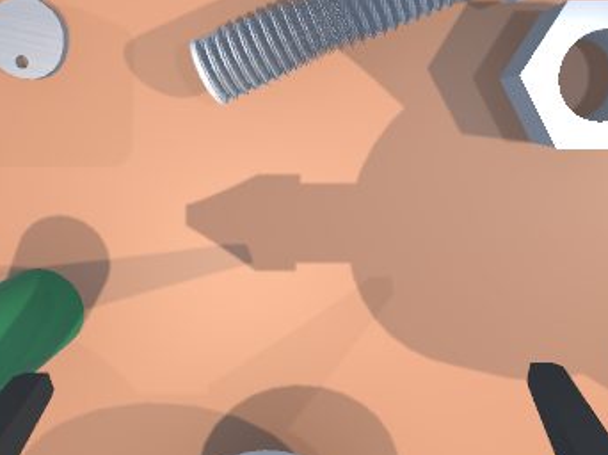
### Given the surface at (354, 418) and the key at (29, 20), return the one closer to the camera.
The key at (29, 20) is closer.

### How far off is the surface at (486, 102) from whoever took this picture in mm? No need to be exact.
It's roughly 156 millimetres from the lens.

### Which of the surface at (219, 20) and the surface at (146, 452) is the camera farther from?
The surface at (146, 452) is the farther one.

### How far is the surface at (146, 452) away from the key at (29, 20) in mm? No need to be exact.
roughly 147 millimetres

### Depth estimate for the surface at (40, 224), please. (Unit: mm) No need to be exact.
177 millimetres.

